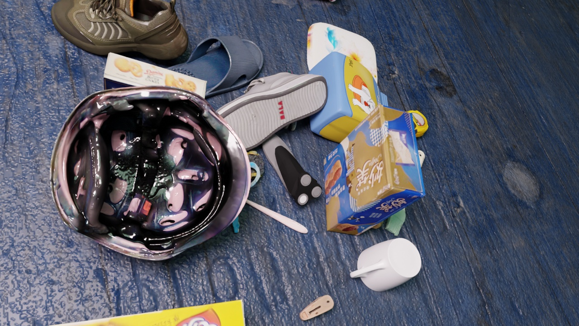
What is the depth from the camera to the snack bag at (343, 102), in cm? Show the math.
Opposite edges: (310, 128), (374, 77)
Physical size across the view ~ 17.3 cm
Size in pixels = sqrt((374 - 310)**2 + (128 - 77)**2) = 82 px
Focal length ~ 420 px
Depth = focal length * physical size / size in pixels = 420 * 17.3 / 82 = 88.6 cm
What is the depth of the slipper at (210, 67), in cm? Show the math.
Opposite edges: (205, 96), (261, 51)
Physical size across the view ~ 13.6 cm
Size in pixels = sqrt((261 - 205)**2 + (96 - 51)**2) = 72 px
Depth = focal length * physical size / size in pixels = 420 * 13.6 / 72 = 79.3 cm
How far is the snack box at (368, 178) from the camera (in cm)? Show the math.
Opposite edges: (378, 105), (378, 224)
Physical size across the view ~ 20.9 cm
Size in pixels = 224 - 105 = 119 px
Depth = focal length * physical size / size in pixels = 420 * 20.9 / 119 = 73.8 cm
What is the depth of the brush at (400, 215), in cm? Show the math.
Opposite edges: (424, 155), (389, 232)
Physical size across the view ~ 17.7 cm
Size in pixels = sqrt((424 - 389)**2 + (232 - 155)**2) = 85 px
Depth = focal length * physical size / size in pixels = 420 * 17.7 / 85 = 87.5 cm
